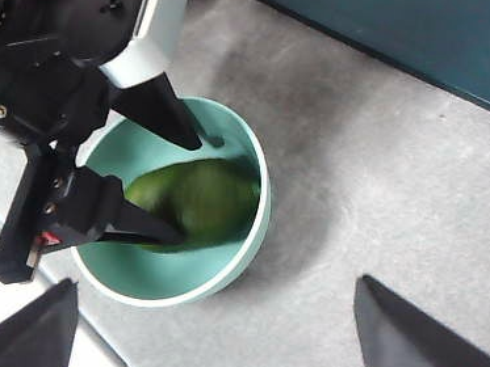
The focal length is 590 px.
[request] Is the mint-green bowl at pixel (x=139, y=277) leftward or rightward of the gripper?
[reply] The answer is left.
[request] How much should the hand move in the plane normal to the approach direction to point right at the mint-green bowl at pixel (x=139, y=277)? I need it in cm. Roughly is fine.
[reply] Move the gripper 4 cm to the left and 12 cm down.
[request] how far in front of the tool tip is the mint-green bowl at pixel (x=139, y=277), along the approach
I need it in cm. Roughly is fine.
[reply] 18 cm in the pointing direction.
